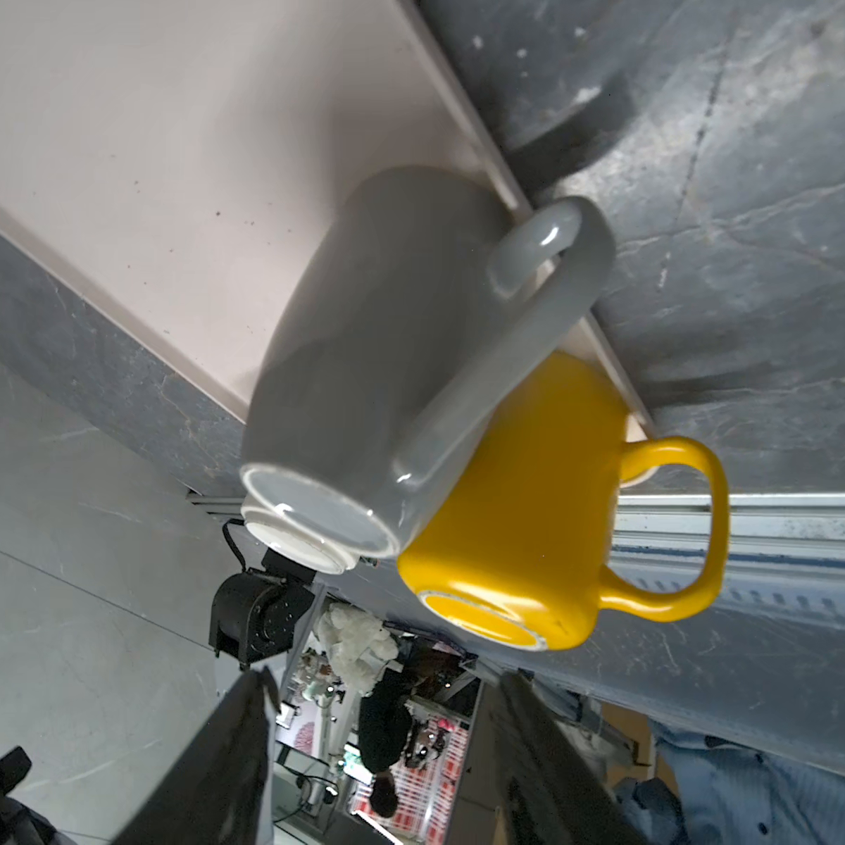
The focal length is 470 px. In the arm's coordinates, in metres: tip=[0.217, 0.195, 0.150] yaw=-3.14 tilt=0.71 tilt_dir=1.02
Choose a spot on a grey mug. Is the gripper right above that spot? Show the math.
Grey mug: at (412, 332)
Spot straight below the gripper: (466, 446)
Offset right in the picture ≈ -0.024 m
Offset up in the picture ≈ 0.006 m
Picture right, in the arm's axes = (cos(yaw), sin(yaw)) = (cos(-3.14), sin(-3.14)) = (-1.000, -0.002)
Picture up, in the arm's axes = (-sin(yaw), cos(yaw)) = (0.002, -1.000)
Move = offset right * picture right + offset up * picture up = -0.024 * (-1.000, -0.002) + 0.006 * (0.002, -1.000) = (0.024, -0.006) m
Target = tip + move = (0.217, 0.195) + (0.024, -0.006) = (0.241, 0.189) m
Distance to move = sqrt(0.024^2 + (-0.006)^2) = 0.025 m
Lined up (within 0.02 m)? 0.025 >= 0.02, so no
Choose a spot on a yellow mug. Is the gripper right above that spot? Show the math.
Yellow mug: at (502, 565)
Spot straight below the gripper: (466, 446)
Offset right in the picture ≈ 0.024 m
Offset up in the picture ≈ -0.053 m
Picture right, in the arm's axes = (cos(yaw), sin(yaw)) = (cos(-3.14), sin(-3.14)) = (-1.000, -0.002)
Picture up, in the arm's axes = (-sin(yaw), cos(yaw)) = (0.002, -1.000)
Move = offset right * picture right + offset up * picture up = 0.024 * (-1.000, -0.002) + (-0.053) * (0.002, -1.000) = (-0.024, 0.053) m
Target = tip + move = (0.217, 0.195) + (-0.024, 0.053) = (0.193, 0.248) m
Distance to move = sqrt((-0.024)^2 + 0.053^2) = 0.058 m
Lined up (within 0.02 m)? 0.058 >= 0.02, so no
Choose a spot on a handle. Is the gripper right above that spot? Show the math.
Handle: at (671, 450)
Spot straight below the gripper: (466, 446)
Offset right in the picture ≈ 0.073 m
Offset up in the picture ≈ -0.056 m
Picture right, in the arm's axes = (cos(yaw), sin(yaw)) = (cos(-3.14), sin(-3.14)) = (-1.000, -0.002)
Picture up, in the arm's axes = (-sin(yaw), cos(yaw)) = (0.002, -1.000)
Move = offset right * picture right + offset up * picture up = 0.073 * (-1.000, -0.002) + (-0.056) * (0.002, -1.000) = (-0.073, 0.056) m
Target = tip + move = (0.217, 0.195) + (-0.073, 0.056) = (0.144, 0.251) m
Distance to move = sqrt((-0.073)^2 + 0.056^2) = 0.092 m
Lined up (within 0.02 m)? 0.092 >= 0.02, so no
